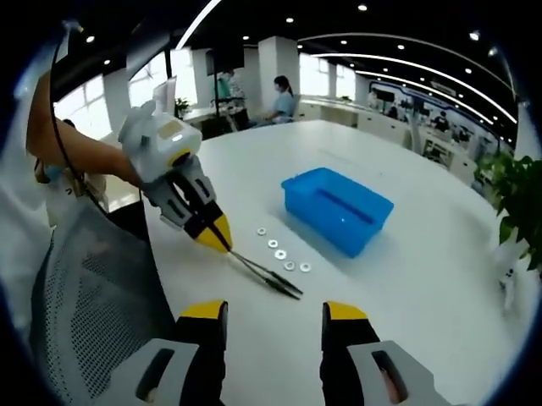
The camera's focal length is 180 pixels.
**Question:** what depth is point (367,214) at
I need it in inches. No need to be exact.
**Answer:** approximately 12 in

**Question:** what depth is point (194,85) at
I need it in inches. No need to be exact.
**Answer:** approximately 117 in

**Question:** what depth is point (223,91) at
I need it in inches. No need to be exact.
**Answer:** approximately 57 in

